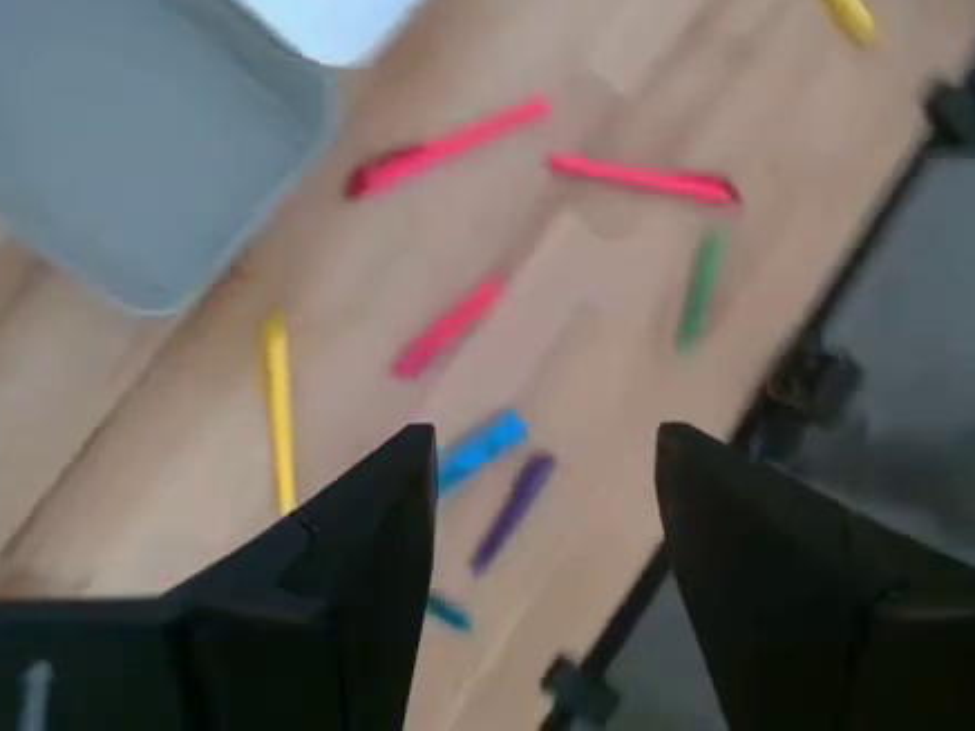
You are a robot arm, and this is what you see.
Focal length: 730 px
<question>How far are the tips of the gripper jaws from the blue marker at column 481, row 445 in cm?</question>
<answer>approximately 32.9cm</answer>
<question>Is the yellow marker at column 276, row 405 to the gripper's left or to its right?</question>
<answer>left</answer>
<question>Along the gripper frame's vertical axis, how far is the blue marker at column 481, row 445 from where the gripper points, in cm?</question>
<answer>down: 15.5cm</answer>
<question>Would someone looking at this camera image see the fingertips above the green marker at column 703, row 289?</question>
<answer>no</answer>
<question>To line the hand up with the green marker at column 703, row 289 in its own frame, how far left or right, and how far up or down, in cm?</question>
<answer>right: 13.5cm, down: 8.3cm</answer>
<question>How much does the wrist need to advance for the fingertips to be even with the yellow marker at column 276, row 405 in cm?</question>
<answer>approximately 27.0cm</answer>
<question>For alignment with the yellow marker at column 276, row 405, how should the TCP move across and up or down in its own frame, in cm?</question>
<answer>left: 12.9cm, down: 11.9cm</answer>
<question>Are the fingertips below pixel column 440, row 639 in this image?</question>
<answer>no</answer>
